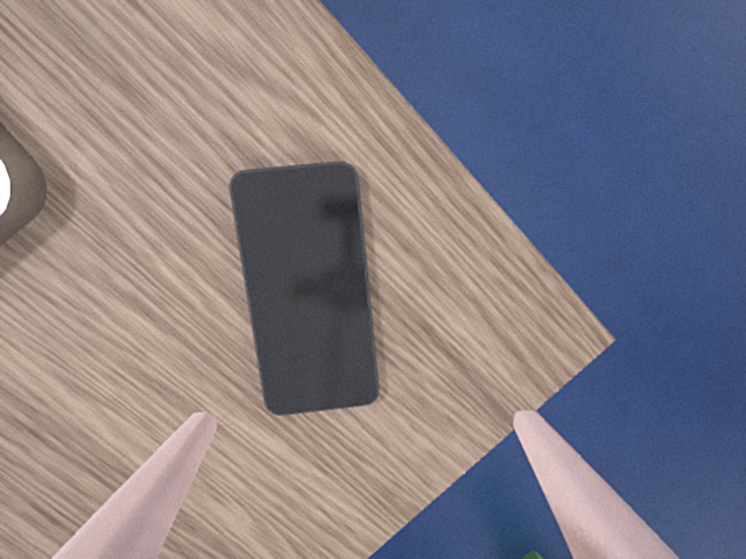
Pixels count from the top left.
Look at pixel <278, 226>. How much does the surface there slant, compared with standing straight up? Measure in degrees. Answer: 90
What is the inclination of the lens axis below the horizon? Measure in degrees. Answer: 79
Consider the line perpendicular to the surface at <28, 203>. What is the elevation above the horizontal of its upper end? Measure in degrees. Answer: 0
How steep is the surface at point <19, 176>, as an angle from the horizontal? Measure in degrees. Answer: 90
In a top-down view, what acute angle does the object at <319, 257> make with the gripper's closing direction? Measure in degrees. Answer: 84
